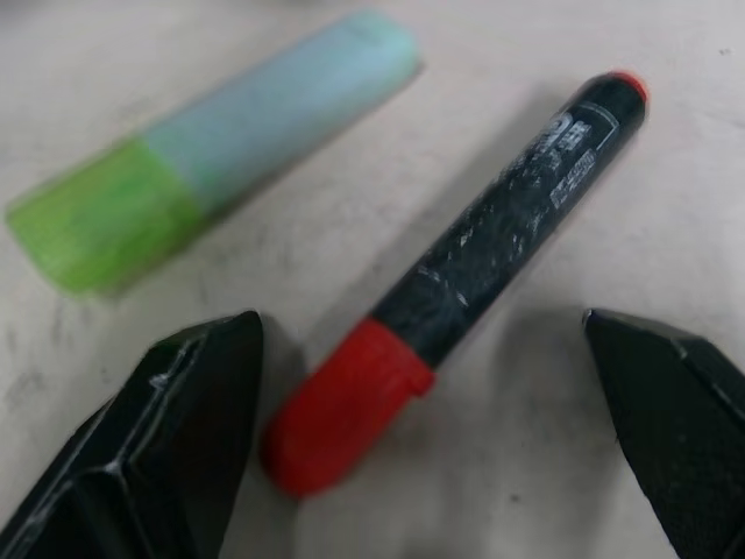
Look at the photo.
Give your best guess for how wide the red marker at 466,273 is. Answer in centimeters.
1.7 cm
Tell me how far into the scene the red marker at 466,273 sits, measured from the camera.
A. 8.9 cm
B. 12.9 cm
A
